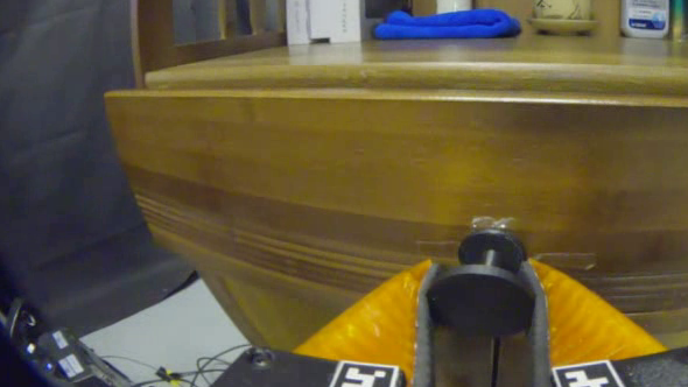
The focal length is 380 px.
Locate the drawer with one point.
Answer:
(534,240)

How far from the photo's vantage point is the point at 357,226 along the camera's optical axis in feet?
0.612

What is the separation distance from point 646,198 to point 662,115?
0.134 ft

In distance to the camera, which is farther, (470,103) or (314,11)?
(314,11)

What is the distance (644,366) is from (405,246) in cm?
12.7

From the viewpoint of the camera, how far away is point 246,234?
23.6 centimetres

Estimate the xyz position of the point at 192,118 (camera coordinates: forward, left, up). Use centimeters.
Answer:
(21.5, 9.7, 4.5)

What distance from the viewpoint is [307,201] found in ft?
0.642

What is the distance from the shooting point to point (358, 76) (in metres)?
0.168

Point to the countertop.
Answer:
[522, 68]

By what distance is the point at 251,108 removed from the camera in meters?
0.189

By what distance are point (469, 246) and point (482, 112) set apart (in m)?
0.061

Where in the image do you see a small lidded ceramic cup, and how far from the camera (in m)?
[562,1], 0.298 m

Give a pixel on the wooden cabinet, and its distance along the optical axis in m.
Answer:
[522, 182], 0.138 m

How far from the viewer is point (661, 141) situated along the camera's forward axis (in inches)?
4.11

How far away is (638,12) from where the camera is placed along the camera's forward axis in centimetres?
28.7

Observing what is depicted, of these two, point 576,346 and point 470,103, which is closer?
point 576,346

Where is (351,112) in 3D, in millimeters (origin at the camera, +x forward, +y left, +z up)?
(161, -3, 40)

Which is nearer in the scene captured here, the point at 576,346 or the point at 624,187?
the point at 576,346

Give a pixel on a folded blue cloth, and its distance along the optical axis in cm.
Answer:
(447,25), 32.2 cm

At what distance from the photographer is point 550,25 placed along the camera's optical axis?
32.3 centimetres

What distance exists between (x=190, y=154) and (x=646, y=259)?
0.261 m
